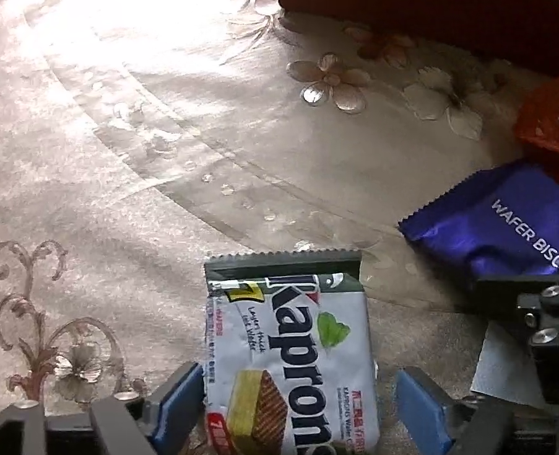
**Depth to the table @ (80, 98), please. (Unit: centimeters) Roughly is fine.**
21

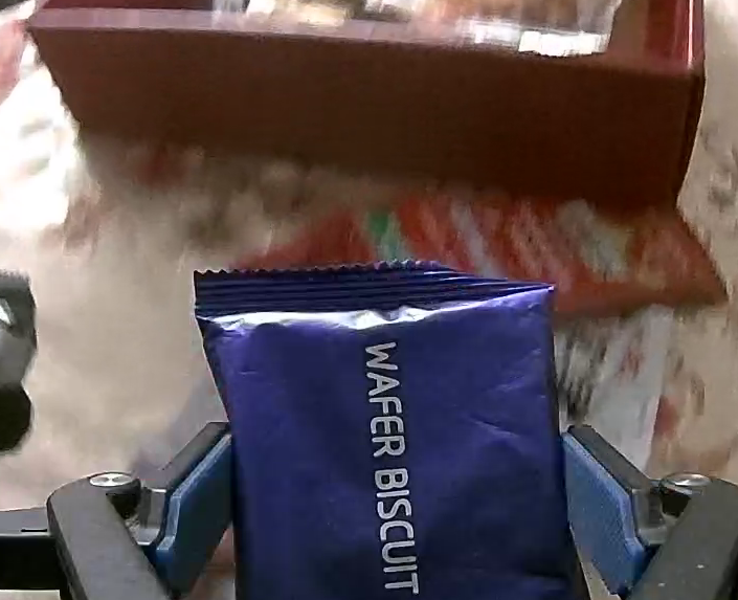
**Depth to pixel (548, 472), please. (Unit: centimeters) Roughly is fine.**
12

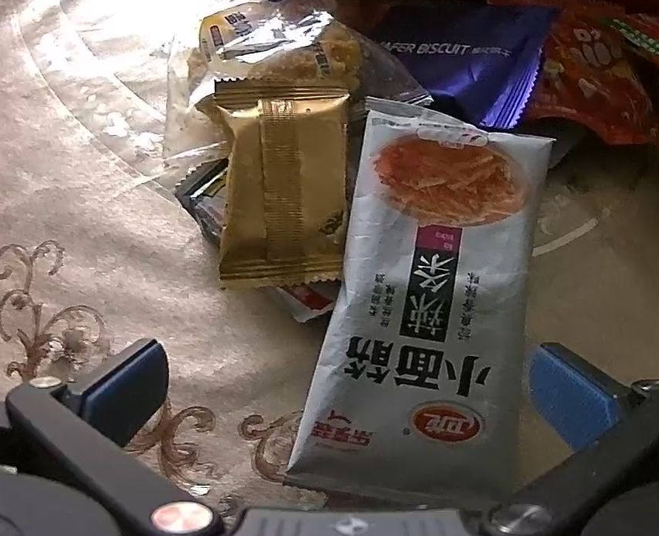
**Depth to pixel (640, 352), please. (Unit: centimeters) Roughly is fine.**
19

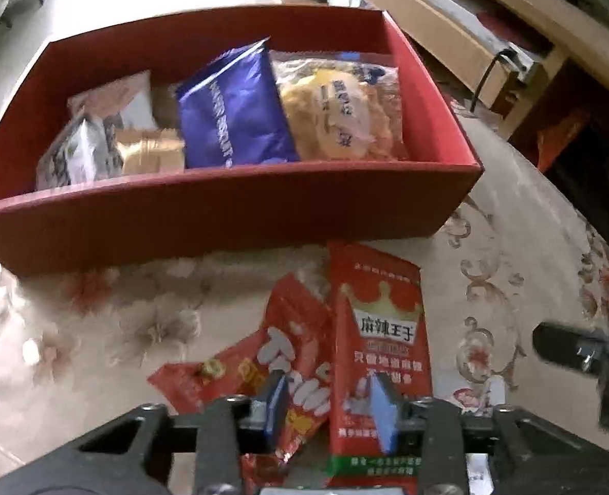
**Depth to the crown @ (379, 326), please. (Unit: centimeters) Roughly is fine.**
18

